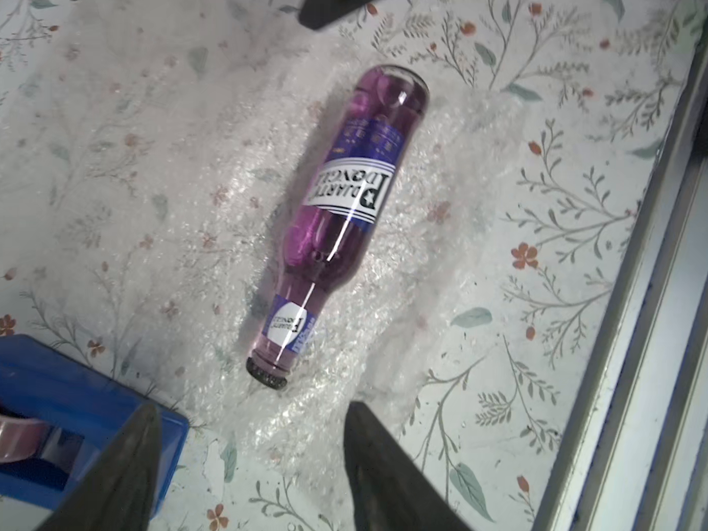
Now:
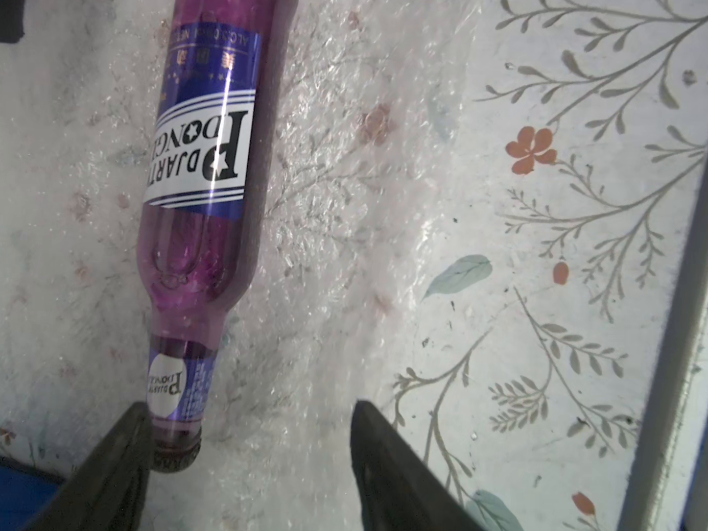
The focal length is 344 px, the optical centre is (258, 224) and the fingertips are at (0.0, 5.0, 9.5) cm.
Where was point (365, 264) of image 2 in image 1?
[415, 294]
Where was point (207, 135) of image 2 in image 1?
[367, 180]
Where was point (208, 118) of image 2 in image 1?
[370, 172]
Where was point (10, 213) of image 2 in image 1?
[159, 181]
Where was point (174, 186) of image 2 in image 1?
[341, 202]
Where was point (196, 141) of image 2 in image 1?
[360, 181]
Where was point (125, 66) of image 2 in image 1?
[281, 118]
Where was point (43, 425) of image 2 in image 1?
[133, 348]
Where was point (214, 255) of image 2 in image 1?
[349, 249]
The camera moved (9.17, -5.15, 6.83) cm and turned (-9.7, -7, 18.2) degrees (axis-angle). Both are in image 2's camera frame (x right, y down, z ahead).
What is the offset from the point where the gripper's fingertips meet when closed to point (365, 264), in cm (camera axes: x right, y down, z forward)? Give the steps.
In image 1: (415, 294)
Lens distortion: small
Without the rotation = (415, 294) rotated by (9.7, 7, -18.2) degrees = (473, 176)
Parallax in x = 473 - 365 = 108 px
Pixels from centre = 473 - 258 = 215 px
Depth = (focal length * move right - pixels from centre * move ahead) / parallax = (344 * 9.17 - 215 * 6.83) / 108 = (3154.48 - 1468.45) / 108 = 1686.03 / 108 = 15.6 cm
Right of the camera = (x - centre x) * depth / focal length = (365 - 258) * 15.6 / 344 = 4.9 cm
Down from the camera = (y - centre y) * depth / focal length = (264 - 224) * 15.6 / 344 = 1.8 cm
From the fingertips = (right, down, depth) - fingertips = (4.9, 1.8, 15.6) - (0.0, 5.0, 9.5) = (4.9, -3.2, 6.1) cm
Between the fingers? no
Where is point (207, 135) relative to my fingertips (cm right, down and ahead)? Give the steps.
In image 1: (367, 180)
Lens distortion: small
Without the rotation = (367, 180) rotated by (9.7, 7, -18.2) degrees = (390, 74)
Parallax in x = 390 - 207 = 183 px
Pixels from centre = 390 - 258 = 132 px
Depth = (focal length * move right - pixels from centre * move ahead) / parallax = (344 * 9.17 - 132 * 6.83) / 183 = (3154.48 - 901.56) / 183 = 2252.92 / 183 = 12.3 cm
Right of the camera: about -1.8 cm
Down from the camera: about -3.0 cm
From the fingertips = (right, down, depth) - fingertips = (-1.8, -3.0, 12.3) - (0.0, 5.0, 9.5) = (-1.8, -8.0, 2.8) cm
Between the fingers? no
